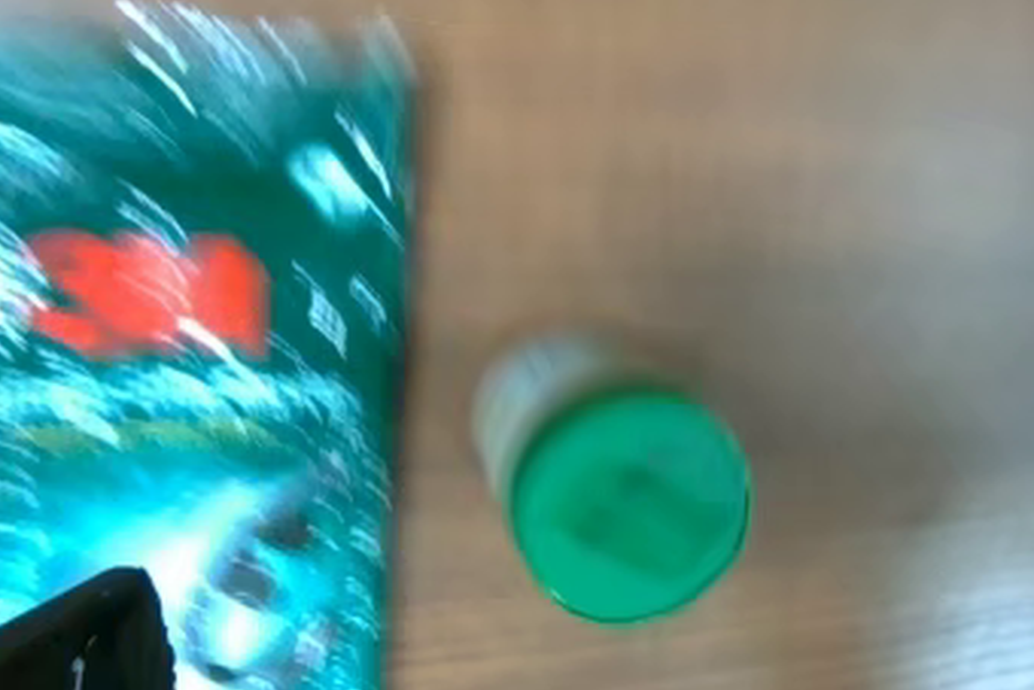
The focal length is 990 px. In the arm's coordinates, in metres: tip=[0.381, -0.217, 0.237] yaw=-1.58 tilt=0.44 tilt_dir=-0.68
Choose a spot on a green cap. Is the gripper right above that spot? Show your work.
Green cap: pixel (631, 481)
Spot straight below the gripper: (436, 290)
Offset right in the picture: about 0.045 m
Offset up in the picture: about -0.044 m
Picture right, in the arm's axes = (cos(yaw), sin(yaw)) = (cos(-1.58), sin(-1.58)) = (-0.009, -1.000)
Picture up, in the arm's axes = (-sin(yaw), cos(yaw)) = (1.000, -0.009)
Move = offset right * picture right + offset up * picture up = 0.045 * (-0.009, -1.000) + (-0.044) * (1.000, -0.009) = (-0.044, -0.045) m
New position = tip + move = (0.381, -0.217) + (-0.044, -0.045) = (0.337, -0.262) m
Distance to move = sqrt((-0.044)^2 + (-0.045)^2) = 0.063 m
Lined up (within 0.02 m)? 0.063 >= 0.02, so no
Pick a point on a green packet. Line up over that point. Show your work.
Green packet: pixel (132, 180)
Spot straight below the gripper: (436, 290)
Offset right in the picture: about -0.091 m
Offset up in the picture: about 0.036 m
Picture right, in the arm's axes = (cos(yaw), sin(yaw)) = (cos(-1.58), sin(-1.58)) = (-0.009, -1.000)
Picture up, in the arm's axes = (-sin(yaw), cos(yaw)) = (1.000, -0.009)
Move = offset right * picture right + offset up * picture up = -0.091 * (-0.009, -1.000) + 0.036 * (1.000, -0.009) = (0.037, 0.091) m
New position = tip + move = (0.381, -0.217) + (0.037, 0.091) = (0.418, -0.126) m
Distance to move = sqrt(0.037^2 + 0.091^2) = 0.098 m
Lined up to begin with (within 0.02 m)? 0.098 >= 0.02, so no
